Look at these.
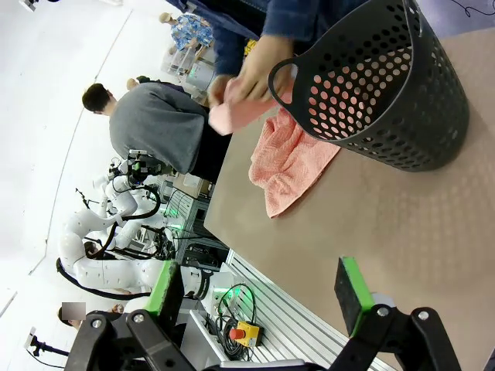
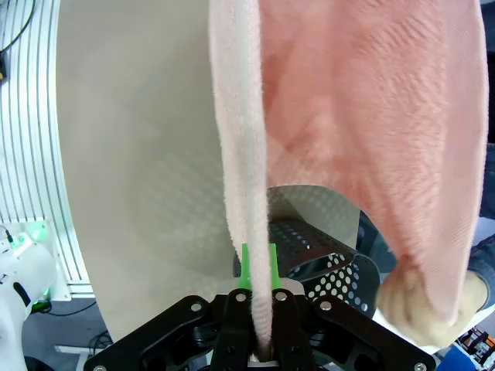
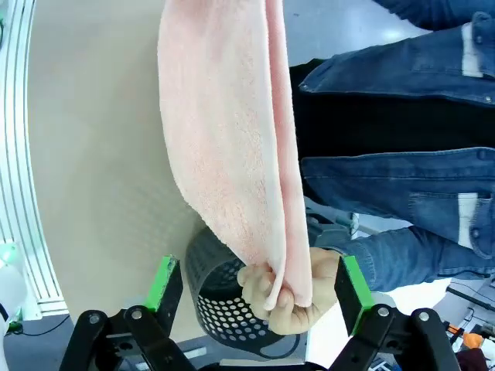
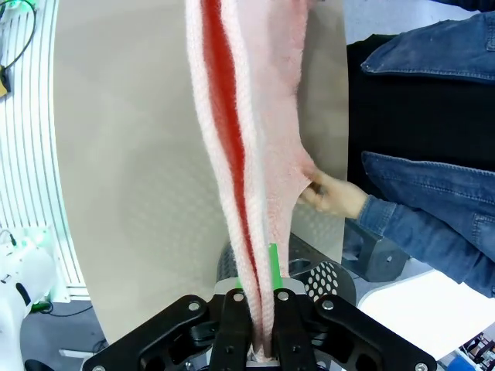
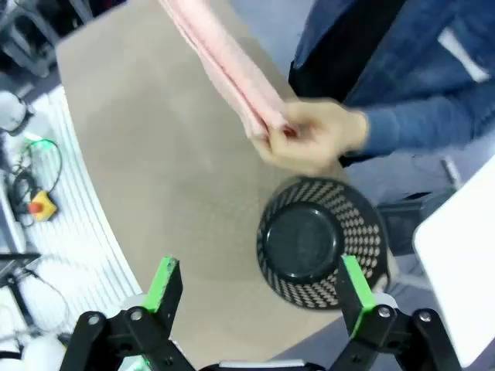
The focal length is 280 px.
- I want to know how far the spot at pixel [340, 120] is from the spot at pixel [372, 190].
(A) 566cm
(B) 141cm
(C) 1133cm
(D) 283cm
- B
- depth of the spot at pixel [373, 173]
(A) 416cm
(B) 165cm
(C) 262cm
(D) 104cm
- B
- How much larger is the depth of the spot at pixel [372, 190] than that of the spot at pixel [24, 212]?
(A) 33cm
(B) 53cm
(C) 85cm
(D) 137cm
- C
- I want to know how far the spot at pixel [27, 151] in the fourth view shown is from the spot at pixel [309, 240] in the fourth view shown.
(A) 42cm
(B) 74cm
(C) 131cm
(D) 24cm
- B
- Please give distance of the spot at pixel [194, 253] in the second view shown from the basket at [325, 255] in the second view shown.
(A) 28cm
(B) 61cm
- A
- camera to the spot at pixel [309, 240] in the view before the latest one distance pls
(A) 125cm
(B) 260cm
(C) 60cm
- C
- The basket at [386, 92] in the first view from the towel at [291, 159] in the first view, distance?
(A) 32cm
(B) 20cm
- A
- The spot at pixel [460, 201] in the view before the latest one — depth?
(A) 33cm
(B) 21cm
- A
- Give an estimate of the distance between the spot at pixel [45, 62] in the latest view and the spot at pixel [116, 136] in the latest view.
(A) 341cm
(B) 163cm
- B
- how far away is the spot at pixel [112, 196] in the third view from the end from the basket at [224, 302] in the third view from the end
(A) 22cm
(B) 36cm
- B
